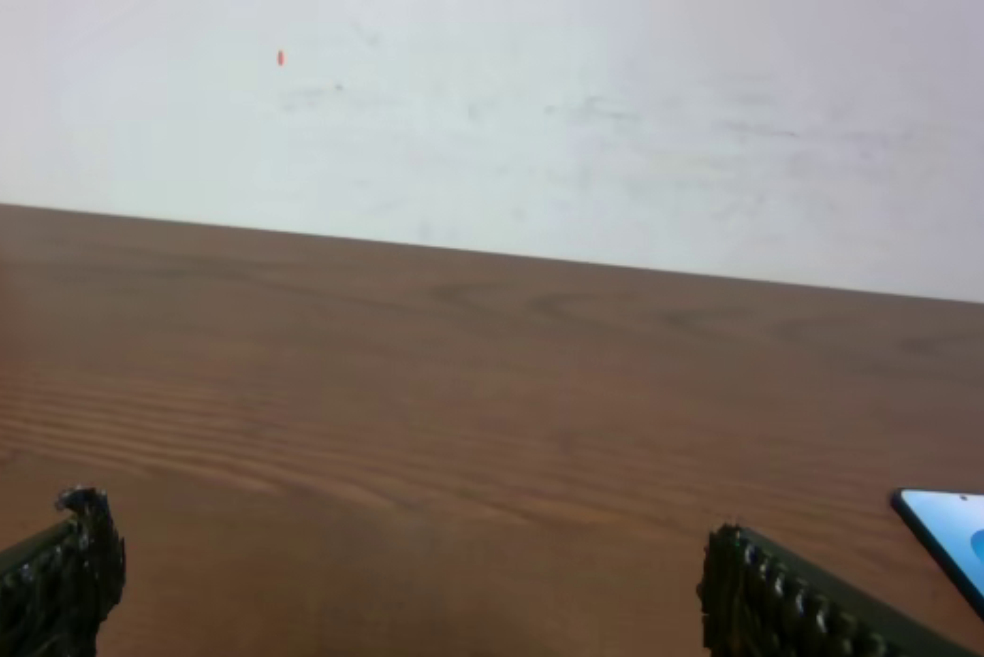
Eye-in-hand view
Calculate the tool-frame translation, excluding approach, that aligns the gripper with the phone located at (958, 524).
Right: 29.1 centimetres, down: 15.8 centimetres
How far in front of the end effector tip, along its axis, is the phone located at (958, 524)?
17.7 centimetres
